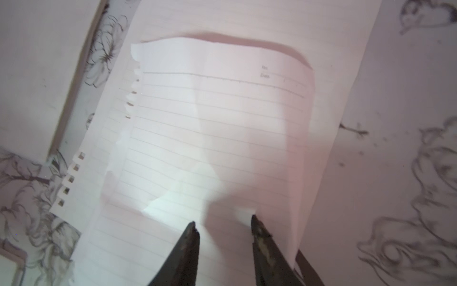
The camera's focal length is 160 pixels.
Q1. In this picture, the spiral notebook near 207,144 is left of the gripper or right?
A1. With the gripper as reference, the spiral notebook near 207,144 sits to the left.

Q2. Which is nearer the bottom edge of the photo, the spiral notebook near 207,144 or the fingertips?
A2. The fingertips are closer to the bottom edge than the spiral notebook near 207,144.

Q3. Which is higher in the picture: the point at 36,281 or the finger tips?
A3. The finger tips are higher in the picture.

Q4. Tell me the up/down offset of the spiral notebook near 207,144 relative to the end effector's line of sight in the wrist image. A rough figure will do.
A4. In the gripper frame, the vertical correction needed to align with the spiral notebook near 207,144 is 4cm up.

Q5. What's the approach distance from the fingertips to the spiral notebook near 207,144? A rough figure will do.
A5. In the gripper's forward direction, the gap from the tips to the spiral notebook near 207,144 measures 4cm.

